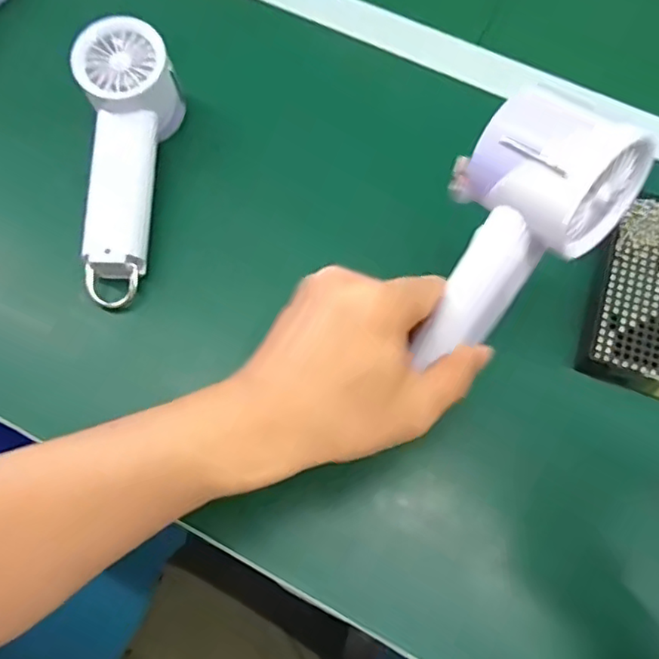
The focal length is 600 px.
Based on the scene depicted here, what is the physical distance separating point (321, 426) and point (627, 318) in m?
0.243

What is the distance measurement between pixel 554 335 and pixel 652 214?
0.106 meters

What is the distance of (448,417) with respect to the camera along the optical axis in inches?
18.35

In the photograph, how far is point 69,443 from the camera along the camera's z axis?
29.6cm

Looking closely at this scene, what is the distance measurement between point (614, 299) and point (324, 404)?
0.792 feet

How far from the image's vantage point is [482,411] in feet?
1.518

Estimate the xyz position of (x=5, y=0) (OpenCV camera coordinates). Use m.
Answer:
(-0.276, -0.280, 0.525)

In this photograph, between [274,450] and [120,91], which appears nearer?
[274,450]

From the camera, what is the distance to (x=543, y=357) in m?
0.450

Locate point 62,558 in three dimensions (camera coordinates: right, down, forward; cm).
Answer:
(-13.4, 11.5, 29.7)

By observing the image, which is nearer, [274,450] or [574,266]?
[274,450]

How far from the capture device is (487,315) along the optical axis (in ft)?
1.025

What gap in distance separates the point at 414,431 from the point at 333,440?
3.8 cm

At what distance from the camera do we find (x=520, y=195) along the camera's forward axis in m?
0.283

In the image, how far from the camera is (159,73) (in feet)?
1.378

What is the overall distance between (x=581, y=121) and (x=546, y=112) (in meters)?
0.016

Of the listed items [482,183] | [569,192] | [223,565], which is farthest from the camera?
[223,565]

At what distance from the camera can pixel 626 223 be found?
1.372 feet

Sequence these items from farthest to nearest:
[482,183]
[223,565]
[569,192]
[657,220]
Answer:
[223,565] > [657,220] > [482,183] > [569,192]

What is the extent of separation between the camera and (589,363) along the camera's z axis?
1.279 ft

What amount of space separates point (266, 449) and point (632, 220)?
31.1 cm

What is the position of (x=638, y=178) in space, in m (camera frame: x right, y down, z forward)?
(0.150, -0.073, 0.292)

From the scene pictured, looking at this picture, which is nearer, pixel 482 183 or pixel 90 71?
pixel 482 183
